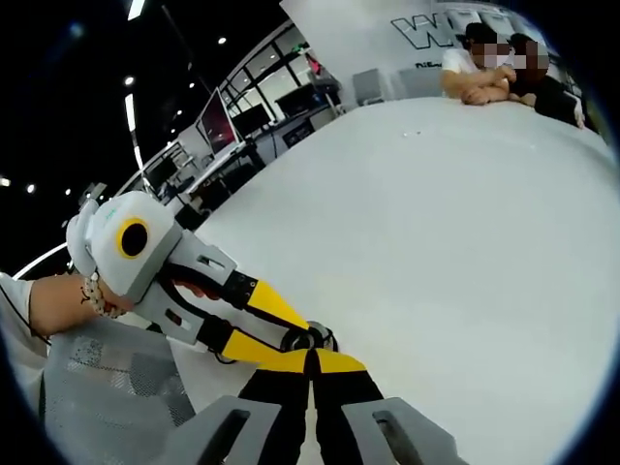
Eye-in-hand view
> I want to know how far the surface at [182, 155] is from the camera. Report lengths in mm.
4227 millimetres
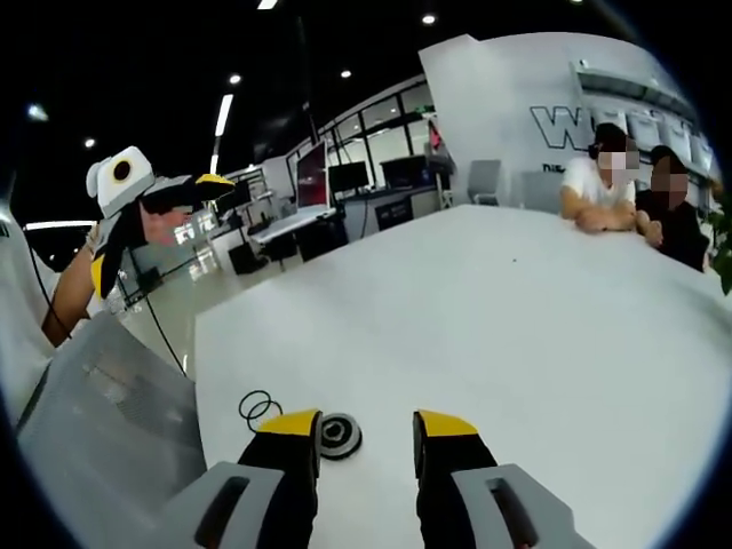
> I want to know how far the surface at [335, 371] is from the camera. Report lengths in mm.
267 millimetres
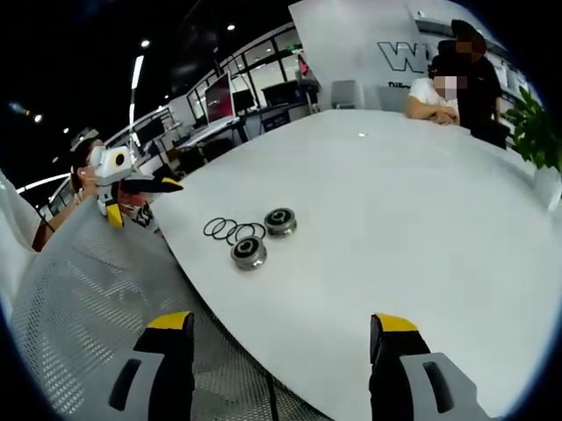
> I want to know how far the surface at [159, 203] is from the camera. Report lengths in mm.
485 millimetres
